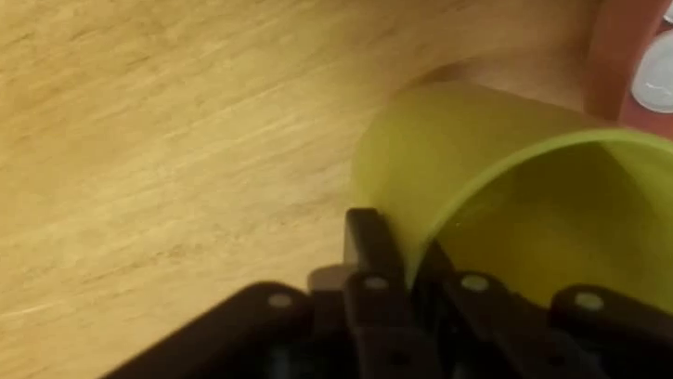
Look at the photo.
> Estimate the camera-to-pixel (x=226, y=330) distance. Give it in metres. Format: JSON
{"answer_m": 0.110}
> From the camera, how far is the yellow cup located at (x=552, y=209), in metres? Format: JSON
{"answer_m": 0.212}
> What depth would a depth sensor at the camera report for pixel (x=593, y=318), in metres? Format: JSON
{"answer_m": 0.122}
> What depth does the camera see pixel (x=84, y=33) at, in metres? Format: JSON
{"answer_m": 0.217}
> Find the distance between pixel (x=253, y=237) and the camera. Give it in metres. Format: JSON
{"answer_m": 0.274}
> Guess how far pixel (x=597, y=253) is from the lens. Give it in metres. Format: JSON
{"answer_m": 0.196}
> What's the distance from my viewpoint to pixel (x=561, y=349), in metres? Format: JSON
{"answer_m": 0.105}
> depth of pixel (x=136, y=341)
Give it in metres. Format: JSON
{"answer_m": 0.300}
